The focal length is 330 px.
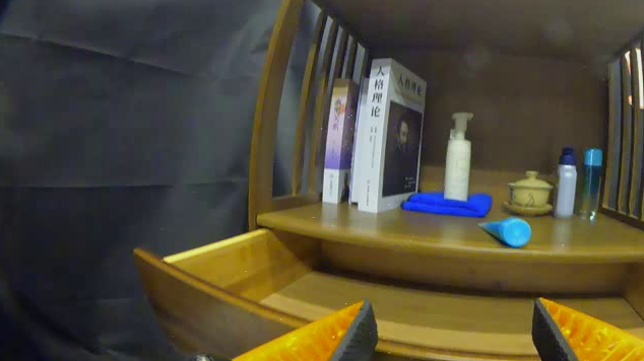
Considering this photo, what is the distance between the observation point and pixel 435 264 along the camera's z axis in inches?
17.81

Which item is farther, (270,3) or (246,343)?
(270,3)

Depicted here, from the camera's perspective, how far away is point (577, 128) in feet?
1.726

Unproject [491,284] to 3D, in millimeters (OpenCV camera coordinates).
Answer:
(232, 180, 417)

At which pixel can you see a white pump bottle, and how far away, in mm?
[458,157], 545 mm

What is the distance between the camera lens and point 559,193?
452 millimetres

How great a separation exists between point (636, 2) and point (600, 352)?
0.506m

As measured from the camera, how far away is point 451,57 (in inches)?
25.53

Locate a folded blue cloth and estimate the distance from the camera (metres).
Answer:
[448,204], 0.513 metres

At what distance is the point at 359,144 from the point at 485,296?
0.340 metres

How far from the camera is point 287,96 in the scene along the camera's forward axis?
114.2 cm

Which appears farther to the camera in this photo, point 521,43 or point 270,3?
point 270,3

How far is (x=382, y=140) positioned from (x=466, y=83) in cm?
29.9

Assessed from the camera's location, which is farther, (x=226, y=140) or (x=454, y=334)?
(x=226, y=140)

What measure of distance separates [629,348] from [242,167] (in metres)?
1.097

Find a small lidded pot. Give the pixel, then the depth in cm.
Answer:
[530, 193], 47.0 cm

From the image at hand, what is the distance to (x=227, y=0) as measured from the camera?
989 millimetres

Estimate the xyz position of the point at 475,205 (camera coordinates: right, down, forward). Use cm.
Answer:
(24.1, 4.8, 48.7)

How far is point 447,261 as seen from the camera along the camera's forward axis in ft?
1.452

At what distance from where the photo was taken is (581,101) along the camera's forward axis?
517 millimetres
